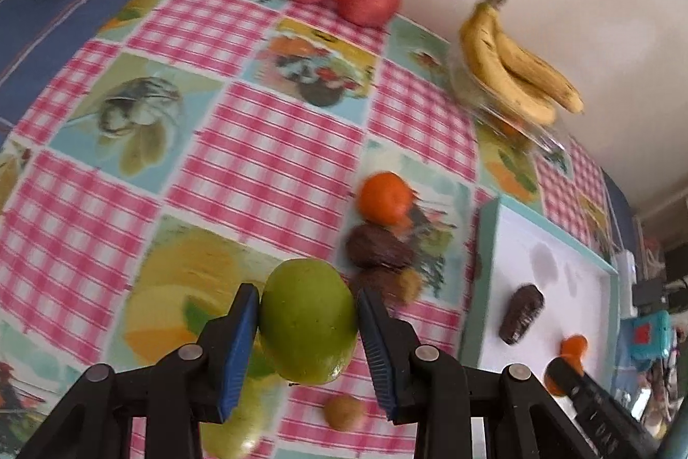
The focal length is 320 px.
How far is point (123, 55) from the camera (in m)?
0.242
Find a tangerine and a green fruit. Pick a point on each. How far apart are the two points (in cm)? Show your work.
Tangerine: at (386, 197), depth ≈ 22.2 cm
Green fruit: at (309, 309), depth ≈ 10.5 cm
Gap in the image plane ≈ 7.1 cm
Depth gap = 22.2 - 10.5 = 11.7 cm
Total distance = sqrt(gap in the image plane^2 + depth gap^2) = sqrt(7.1^2 + 11.7^2) = 13.7 cm
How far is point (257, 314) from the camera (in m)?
0.110
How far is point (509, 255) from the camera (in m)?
0.264
